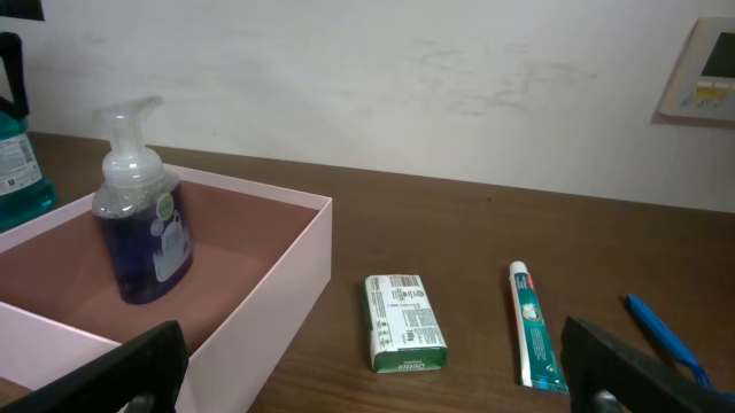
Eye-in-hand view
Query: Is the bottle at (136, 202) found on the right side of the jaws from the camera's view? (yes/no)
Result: no
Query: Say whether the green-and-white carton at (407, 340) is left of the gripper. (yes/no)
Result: no
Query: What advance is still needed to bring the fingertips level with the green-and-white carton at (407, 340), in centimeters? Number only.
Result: 14.2
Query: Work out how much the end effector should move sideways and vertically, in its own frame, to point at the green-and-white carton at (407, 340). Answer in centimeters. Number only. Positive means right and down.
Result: 3.1, 13.8
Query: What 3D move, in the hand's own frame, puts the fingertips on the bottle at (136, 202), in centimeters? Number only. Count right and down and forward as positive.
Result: -18.3, 4.9, 19.6
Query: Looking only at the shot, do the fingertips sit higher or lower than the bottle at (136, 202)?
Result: lower
